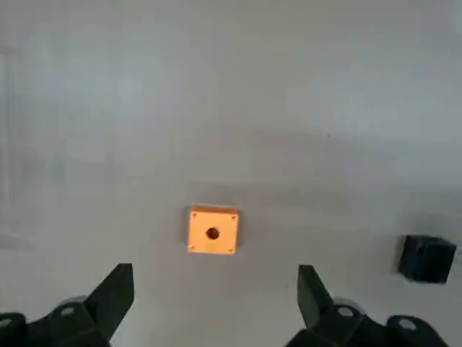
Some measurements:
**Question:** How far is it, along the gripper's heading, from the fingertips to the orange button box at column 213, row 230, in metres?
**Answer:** 0.298 m

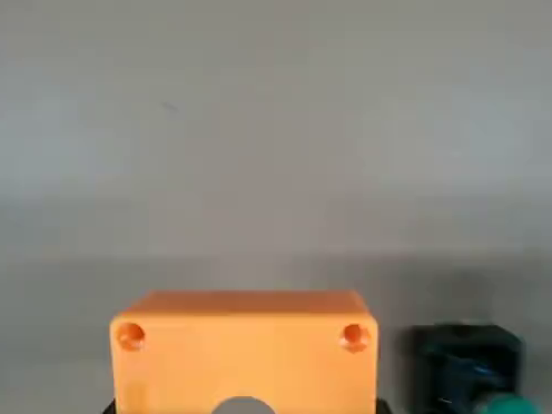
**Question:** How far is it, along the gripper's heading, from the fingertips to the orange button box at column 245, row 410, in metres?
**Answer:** 0.177 m

